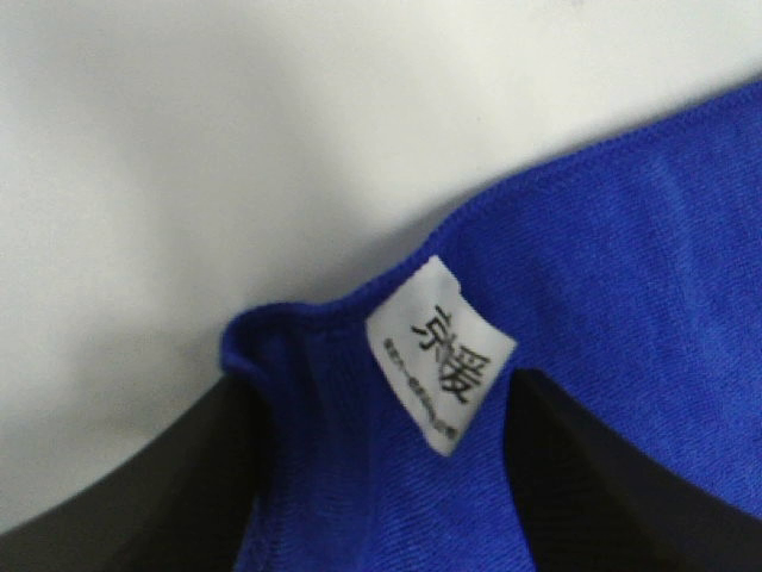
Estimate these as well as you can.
Query: Need the left-right offset of the blue towel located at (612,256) wrt the fingertips. (in metres)
Result: right by 0.056m
Query: fingertips to the blue towel, forward component along the tool axis only? (in metres)
Result: 0.030m
